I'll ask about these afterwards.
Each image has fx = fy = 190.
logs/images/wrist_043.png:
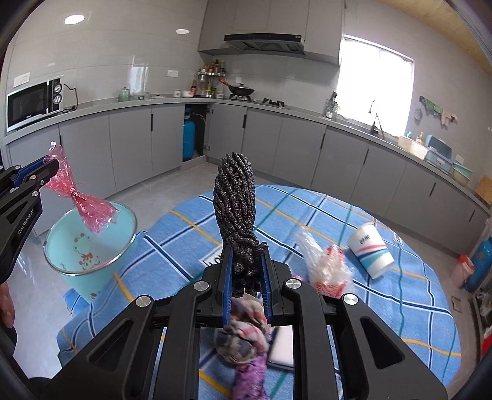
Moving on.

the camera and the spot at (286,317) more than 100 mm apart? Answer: no
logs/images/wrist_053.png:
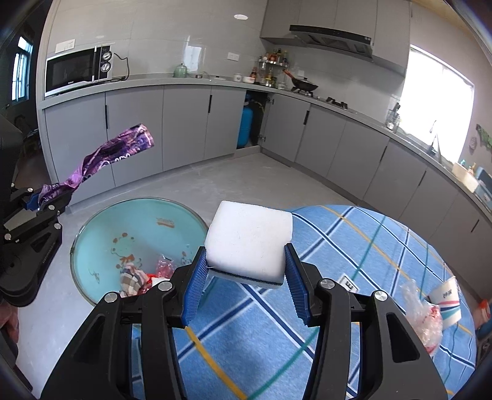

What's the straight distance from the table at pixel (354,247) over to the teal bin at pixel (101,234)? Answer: They're about 451 mm apart.
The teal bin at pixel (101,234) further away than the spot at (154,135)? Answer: no
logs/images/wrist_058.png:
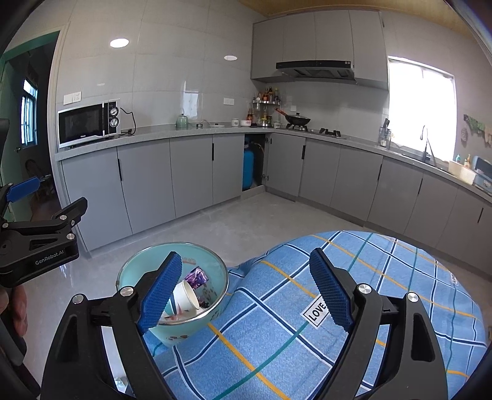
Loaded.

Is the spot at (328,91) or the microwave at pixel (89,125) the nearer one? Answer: Pretty sure it's the microwave at pixel (89,125).
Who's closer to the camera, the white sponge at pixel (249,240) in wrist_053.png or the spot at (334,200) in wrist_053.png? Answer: the white sponge at pixel (249,240) in wrist_053.png
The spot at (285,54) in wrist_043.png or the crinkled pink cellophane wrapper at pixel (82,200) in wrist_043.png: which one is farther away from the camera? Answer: The spot at (285,54) in wrist_043.png.
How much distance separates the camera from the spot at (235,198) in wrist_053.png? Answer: Approximately 1430 mm.
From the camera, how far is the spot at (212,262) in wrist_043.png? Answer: The depth is 269 mm.
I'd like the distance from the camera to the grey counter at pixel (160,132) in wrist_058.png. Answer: That's 1175 mm.
